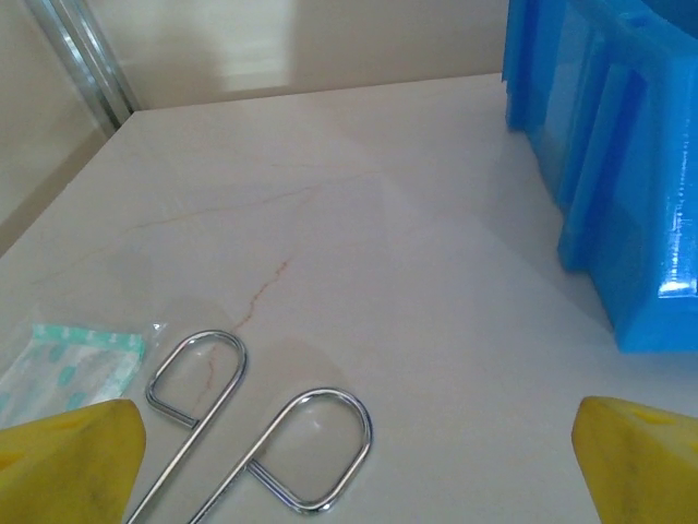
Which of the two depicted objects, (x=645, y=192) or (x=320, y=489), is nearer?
(x=645, y=192)

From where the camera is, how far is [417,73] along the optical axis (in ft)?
1.368

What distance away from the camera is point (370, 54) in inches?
16.06

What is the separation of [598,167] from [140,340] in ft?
0.721

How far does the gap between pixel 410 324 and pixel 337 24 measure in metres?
0.315

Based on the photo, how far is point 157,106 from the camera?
45.9 cm

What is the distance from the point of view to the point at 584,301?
0.196 metres

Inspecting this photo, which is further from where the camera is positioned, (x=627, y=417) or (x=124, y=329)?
(x=124, y=329)

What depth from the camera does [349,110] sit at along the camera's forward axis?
36.2 centimetres

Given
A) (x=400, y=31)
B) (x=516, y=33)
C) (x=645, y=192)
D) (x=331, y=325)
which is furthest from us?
(x=400, y=31)

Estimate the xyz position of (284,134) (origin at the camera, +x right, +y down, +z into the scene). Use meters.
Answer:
(-0.053, -0.103, 0.349)

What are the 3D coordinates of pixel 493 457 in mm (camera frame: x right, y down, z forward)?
(52, 71, 155)

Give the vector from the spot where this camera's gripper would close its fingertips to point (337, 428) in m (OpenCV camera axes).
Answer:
(-0.006, 0.032, 0.078)

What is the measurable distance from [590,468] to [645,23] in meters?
0.132

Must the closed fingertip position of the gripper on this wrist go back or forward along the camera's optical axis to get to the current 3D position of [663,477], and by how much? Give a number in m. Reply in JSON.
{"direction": "back", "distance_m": 0.026}

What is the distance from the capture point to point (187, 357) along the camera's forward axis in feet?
0.675

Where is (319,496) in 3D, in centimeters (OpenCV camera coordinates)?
(-1.1, 8.5, 15.4)

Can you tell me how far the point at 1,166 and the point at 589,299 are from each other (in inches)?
16.65

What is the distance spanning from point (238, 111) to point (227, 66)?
0.229 ft

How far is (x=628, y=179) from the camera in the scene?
0.483 ft

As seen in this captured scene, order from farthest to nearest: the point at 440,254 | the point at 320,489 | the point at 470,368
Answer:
the point at 440,254
the point at 470,368
the point at 320,489

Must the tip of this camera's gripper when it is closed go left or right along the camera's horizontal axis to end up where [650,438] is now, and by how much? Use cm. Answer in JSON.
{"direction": "right", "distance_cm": 4.9}

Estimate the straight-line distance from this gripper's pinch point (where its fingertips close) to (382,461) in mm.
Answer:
78

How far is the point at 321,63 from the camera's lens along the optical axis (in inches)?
16.43

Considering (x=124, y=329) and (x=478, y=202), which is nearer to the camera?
(x=124, y=329)

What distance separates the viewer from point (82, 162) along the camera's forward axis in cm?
40.6
